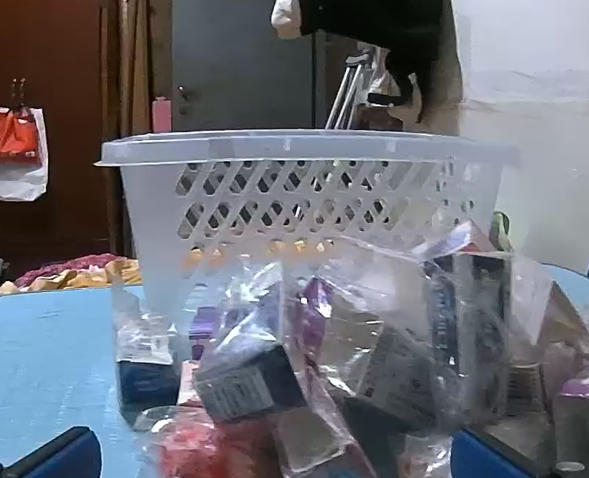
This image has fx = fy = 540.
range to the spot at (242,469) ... 173 millimeters
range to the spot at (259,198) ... 326 millimeters
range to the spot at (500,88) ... 1230 millimeters
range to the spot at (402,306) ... 215 millimeters
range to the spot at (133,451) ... 220 millimeters
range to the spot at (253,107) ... 2810 millimeters
